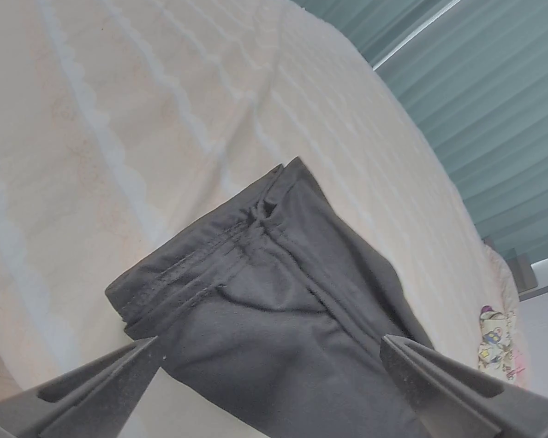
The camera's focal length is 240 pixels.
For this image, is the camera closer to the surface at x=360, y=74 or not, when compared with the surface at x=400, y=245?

Nope

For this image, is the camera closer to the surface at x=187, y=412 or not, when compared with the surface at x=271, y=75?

Yep

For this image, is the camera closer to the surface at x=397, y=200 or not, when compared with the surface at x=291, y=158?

Nope

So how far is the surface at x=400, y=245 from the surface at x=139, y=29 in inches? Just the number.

17.4

